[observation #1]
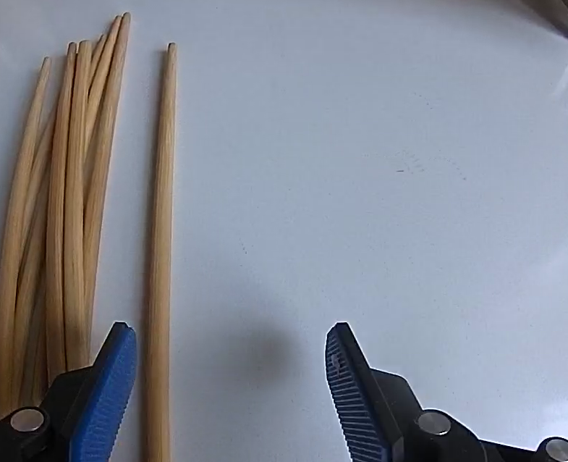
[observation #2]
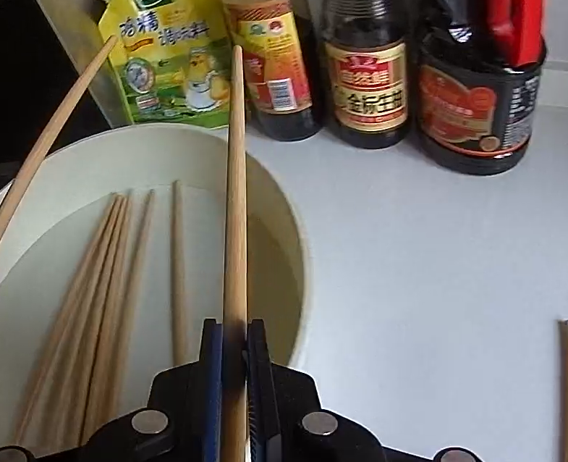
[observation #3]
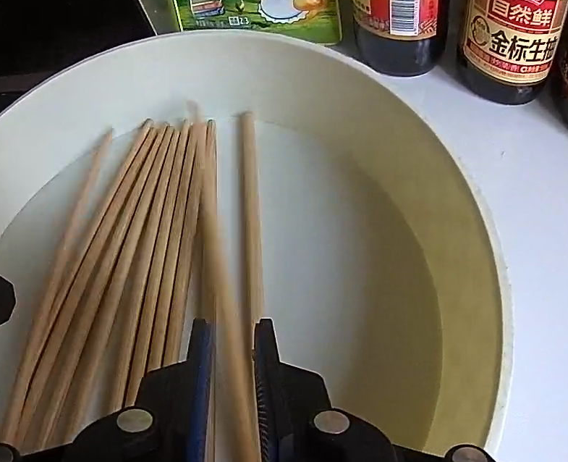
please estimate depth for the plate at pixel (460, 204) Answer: I'd say 15.3cm.
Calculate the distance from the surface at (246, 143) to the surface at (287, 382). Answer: About 16.4cm apart.
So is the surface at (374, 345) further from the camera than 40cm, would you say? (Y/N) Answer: N
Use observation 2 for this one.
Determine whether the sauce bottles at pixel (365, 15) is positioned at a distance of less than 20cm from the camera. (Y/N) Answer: N
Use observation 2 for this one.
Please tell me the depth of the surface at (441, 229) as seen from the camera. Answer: About 31.2cm.
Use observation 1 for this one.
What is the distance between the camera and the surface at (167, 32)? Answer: I'd say 20.9cm.
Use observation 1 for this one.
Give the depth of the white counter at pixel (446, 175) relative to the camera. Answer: Looks like 16.8cm.
